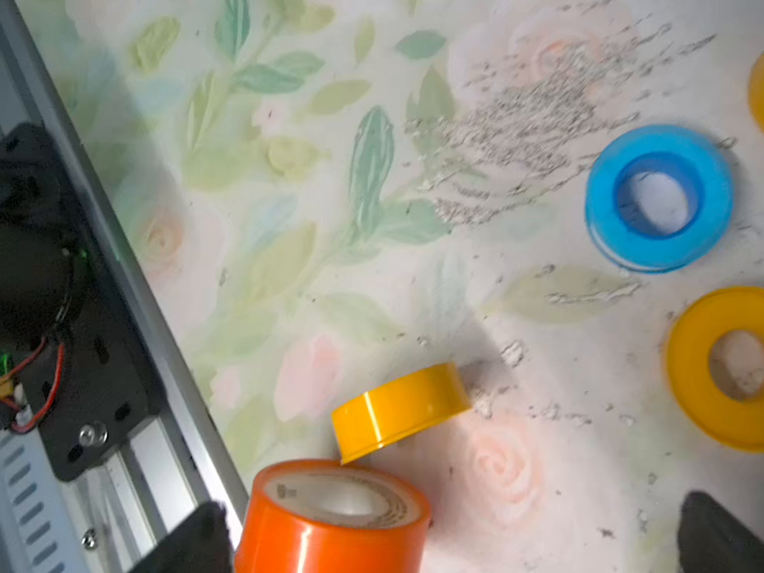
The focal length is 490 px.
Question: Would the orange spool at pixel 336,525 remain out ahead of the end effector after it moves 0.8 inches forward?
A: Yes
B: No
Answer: A: Yes

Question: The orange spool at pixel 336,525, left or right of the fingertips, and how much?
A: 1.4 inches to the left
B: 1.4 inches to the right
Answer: A: 1.4 inches to the left

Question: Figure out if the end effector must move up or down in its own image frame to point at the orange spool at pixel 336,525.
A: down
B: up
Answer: A: down

